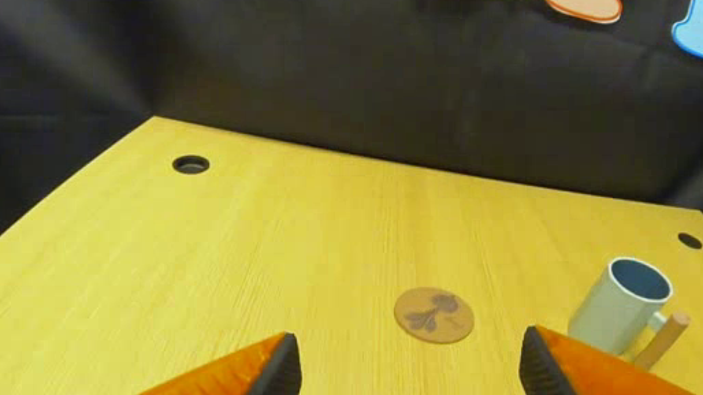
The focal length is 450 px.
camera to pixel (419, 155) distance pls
Approximately 69.5cm
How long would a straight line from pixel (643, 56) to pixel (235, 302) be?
Approximately 70.9cm
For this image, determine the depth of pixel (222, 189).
Approximately 54.8cm
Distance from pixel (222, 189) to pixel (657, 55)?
Approximately 71.5cm
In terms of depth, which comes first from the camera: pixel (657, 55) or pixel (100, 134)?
Pixel (657, 55)
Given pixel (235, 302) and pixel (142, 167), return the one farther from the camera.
Pixel (142, 167)
